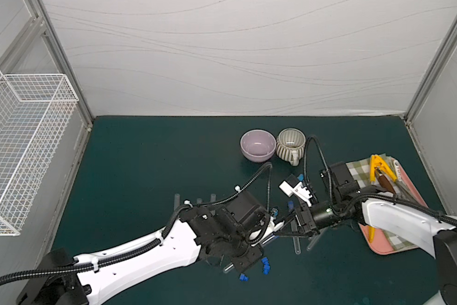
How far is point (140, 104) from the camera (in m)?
1.218
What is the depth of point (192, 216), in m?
0.569
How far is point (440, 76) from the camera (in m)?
1.113
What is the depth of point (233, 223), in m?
0.609
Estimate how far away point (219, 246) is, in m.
0.567
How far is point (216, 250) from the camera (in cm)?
57.1
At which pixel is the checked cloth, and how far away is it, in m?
(361, 168), 1.083 m
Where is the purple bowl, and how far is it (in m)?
(258, 146), 1.120 m
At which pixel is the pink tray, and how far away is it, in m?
(383, 173), 1.060 m
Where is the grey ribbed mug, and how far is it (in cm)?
(291, 142), 107.0 cm
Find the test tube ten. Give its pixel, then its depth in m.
(313, 238), 0.927 m
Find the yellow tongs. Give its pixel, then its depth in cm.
(375, 162), 106.6 cm
